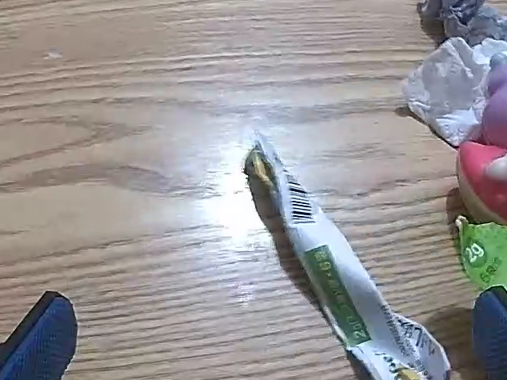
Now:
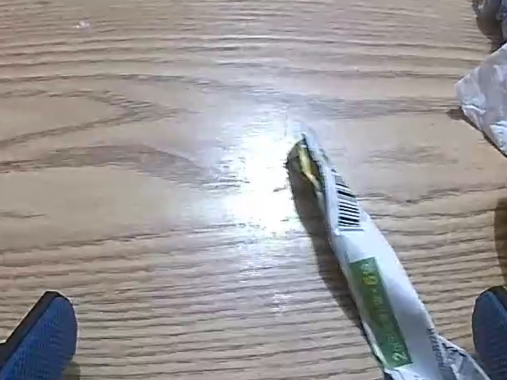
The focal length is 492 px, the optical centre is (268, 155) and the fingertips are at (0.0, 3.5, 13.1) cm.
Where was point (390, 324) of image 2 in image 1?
[347, 305]
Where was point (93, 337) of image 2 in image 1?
[80, 335]
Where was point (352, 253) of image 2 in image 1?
[306, 243]
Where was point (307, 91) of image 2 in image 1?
[261, 101]
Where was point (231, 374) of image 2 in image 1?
[207, 359]
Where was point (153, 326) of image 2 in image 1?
[133, 322]
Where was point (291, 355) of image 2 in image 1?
[260, 339]
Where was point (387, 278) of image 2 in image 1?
[340, 263]
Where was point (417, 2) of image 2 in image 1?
[363, 10]
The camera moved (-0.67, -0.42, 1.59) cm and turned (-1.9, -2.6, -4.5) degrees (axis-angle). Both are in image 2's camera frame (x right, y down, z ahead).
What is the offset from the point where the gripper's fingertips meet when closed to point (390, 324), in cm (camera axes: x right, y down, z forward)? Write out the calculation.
Same point in image 1: (347, 305)
Lens distortion: too large to triangulate
Estimated depth ≈ 12.9 cm
Right of the camera ≈ 3.4 cm
Down from the camera ≈ 4.7 cm
From the fingertips = (right, down, depth) - fingertips = (3.4, 4.7, 12.9) - (0.0, 3.5, 13.1) = (3.4, 1.2, -0.2) cm
Between the fingers? maybe
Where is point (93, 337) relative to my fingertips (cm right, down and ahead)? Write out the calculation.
Same point in image 1: (80, 335)
Lens distortion: significant, but it mostly cancels in the depth
Corrected for the turn = (80, 335) rotated by (1.9, 2.6, 4.5) degrees = (95, 300)
Shift in y = 300 - 337 = -37 px
Pixels from centre = 300 - 155 = 145 px
Depth = (focal length * move down - pixels from centre * move ahead) / shift = (492 * (-0.42) - 145 * 1.59) / (-37) = (-206.64 - 230.55) / (-37) = -437.19 / (-37) = 11.8 cm
Right of the camera ≈ -4.6 cm
Down from the camera ≈ 4.8 cm
From the fingertips = (right, down, depth) - fingertips = (-4.6, 4.8, 11.8) - (0.0, 3.5, 13.1) = (-4.6, 1.3, -1.3) cm
Between the fingers? maybe
